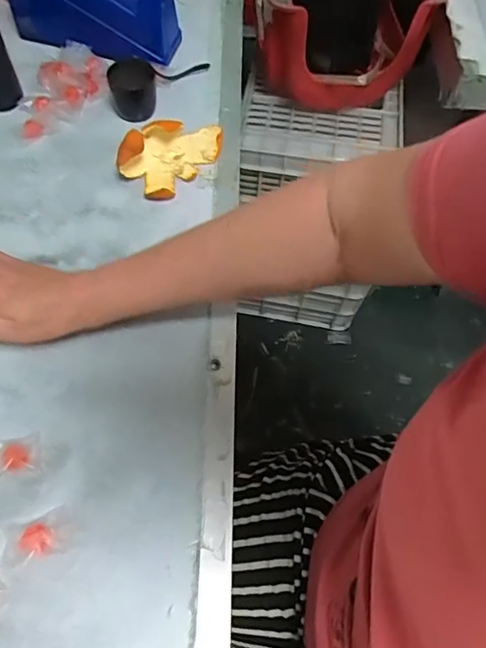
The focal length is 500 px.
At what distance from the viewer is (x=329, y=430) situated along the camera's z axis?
3.453ft

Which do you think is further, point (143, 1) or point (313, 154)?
point (313, 154)

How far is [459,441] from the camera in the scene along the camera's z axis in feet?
0.754

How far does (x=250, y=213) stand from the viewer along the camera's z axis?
374 mm

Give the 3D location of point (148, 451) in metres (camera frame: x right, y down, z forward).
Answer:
(-0.079, 0.106, 0.413)

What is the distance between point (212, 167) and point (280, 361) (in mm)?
650

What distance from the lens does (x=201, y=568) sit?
1.229 feet

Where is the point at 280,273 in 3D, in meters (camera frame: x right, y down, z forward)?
(0.029, -0.039, 0.386)

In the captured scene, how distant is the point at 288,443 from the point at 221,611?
67.5 centimetres

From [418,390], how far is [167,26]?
877mm

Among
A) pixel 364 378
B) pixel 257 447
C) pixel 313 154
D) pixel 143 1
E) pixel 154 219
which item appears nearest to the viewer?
pixel 154 219

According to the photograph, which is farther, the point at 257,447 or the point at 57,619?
the point at 257,447

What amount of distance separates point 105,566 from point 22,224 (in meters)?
0.338

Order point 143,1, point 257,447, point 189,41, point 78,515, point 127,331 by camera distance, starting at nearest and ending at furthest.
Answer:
point 78,515 → point 127,331 → point 143,1 → point 189,41 → point 257,447

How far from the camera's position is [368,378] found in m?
1.136

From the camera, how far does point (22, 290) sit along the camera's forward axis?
15.81 inches

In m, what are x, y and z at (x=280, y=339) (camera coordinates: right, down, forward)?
(0.088, 0.036, 1.164)

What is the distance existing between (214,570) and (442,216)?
29.7cm

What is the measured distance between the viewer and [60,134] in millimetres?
559

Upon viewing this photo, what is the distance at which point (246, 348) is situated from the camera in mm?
1138

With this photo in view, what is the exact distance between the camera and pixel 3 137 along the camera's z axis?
54.9 cm

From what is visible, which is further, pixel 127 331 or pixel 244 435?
pixel 244 435

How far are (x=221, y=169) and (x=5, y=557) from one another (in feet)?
1.403
